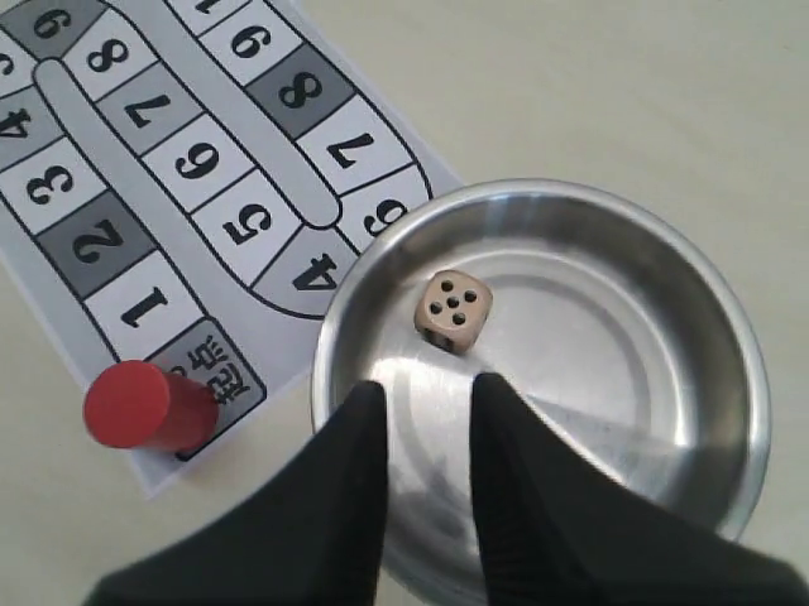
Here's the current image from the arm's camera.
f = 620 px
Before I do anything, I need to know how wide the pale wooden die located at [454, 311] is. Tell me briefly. roughly 2.9 centimeters
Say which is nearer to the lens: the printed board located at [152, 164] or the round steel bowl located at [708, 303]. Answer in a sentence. The round steel bowl is in front.
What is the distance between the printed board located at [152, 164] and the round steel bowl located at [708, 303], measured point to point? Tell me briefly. Estimated: 28.6 centimeters.
